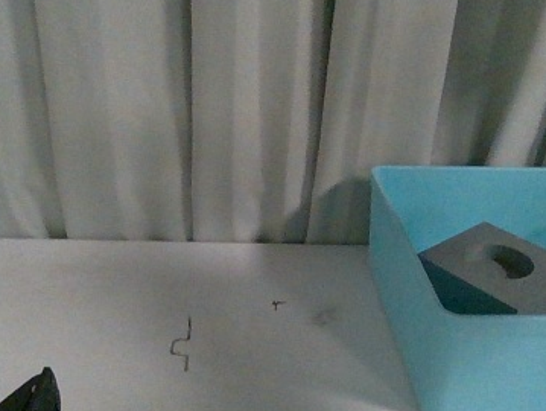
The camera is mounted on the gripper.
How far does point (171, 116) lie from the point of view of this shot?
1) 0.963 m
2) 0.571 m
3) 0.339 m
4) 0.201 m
2) 0.571 m
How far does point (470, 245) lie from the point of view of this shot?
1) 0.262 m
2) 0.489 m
2) 0.489 m
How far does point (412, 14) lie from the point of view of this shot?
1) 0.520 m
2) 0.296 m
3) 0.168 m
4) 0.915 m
1) 0.520 m
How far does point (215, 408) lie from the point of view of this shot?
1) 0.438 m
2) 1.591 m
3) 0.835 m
1) 0.438 m
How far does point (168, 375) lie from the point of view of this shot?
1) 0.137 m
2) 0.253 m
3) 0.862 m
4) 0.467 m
4) 0.467 m
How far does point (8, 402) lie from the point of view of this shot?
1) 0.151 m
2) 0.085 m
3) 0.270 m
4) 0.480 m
2) 0.085 m
